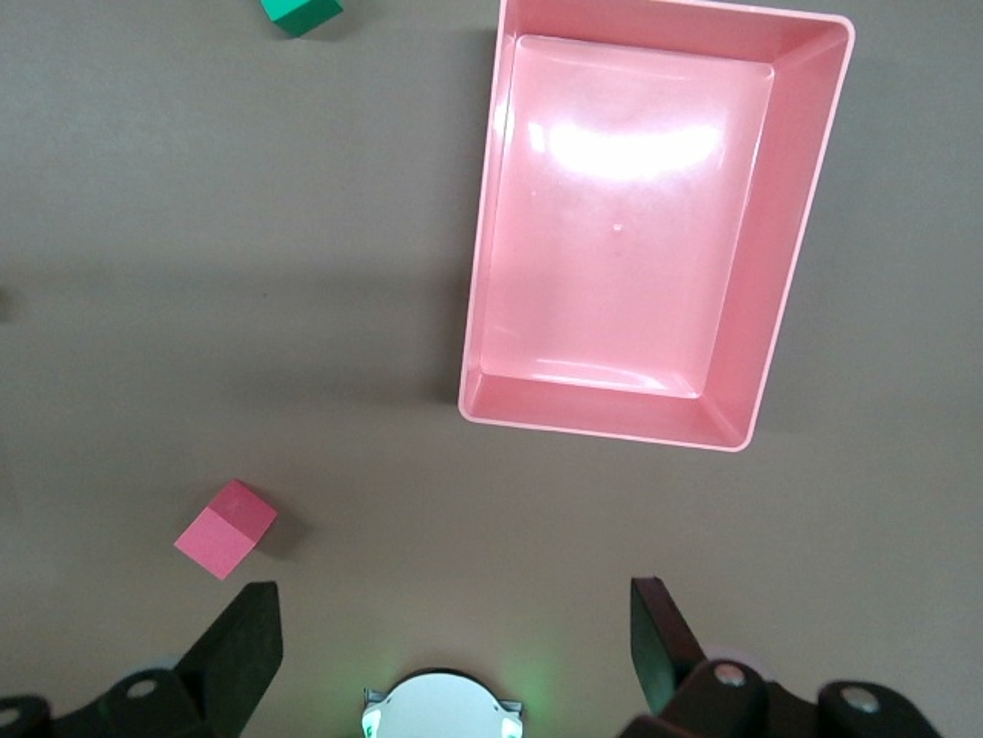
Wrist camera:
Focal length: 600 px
How far should the end effector advance along its axis to be level with the pink tray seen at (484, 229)? Answer in mm.
321
wrist view, fingers at the pink tray, up or down?
up
lateral offset of the pink tray from the gripper fingers? Answer in mm. Count right as positive.
6
